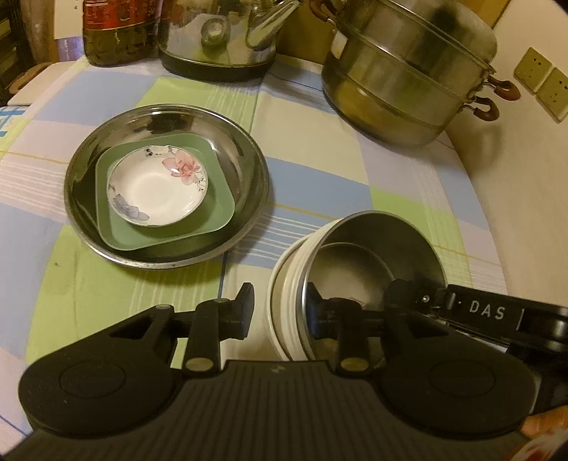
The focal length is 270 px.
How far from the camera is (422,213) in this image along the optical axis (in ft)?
1.139

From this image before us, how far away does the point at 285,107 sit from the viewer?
1.274 ft

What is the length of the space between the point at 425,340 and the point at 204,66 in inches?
17.29

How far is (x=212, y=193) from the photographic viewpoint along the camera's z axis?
0.882 ft

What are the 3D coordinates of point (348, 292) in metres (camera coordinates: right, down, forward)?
(0.055, 0.053, 0.195)

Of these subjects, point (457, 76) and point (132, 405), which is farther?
point (457, 76)

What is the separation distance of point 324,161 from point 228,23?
26.0cm

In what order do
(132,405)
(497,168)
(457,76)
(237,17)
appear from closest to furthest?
(132,405), (457,76), (237,17), (497,168)

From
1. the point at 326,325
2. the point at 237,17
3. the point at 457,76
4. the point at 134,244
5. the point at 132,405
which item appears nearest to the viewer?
the point at 132,405

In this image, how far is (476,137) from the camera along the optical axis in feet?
1.465

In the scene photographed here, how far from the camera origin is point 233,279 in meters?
0.232

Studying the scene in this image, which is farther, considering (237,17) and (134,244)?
(237,17)

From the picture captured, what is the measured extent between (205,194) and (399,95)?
0.302m

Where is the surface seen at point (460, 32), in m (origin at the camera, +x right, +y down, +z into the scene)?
(0.250, -0.262, 0.220)

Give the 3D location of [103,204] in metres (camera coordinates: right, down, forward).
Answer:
(-0.174, -0.020, 0.224)

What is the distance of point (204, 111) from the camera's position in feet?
0.964

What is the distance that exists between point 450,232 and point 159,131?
42.9 centimetres

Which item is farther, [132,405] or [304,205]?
[304,205]

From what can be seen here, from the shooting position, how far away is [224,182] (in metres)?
0.275

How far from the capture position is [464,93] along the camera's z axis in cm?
29.1

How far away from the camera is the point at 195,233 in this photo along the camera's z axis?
9.33 inches

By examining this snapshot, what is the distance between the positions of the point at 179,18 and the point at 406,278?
0.458 m
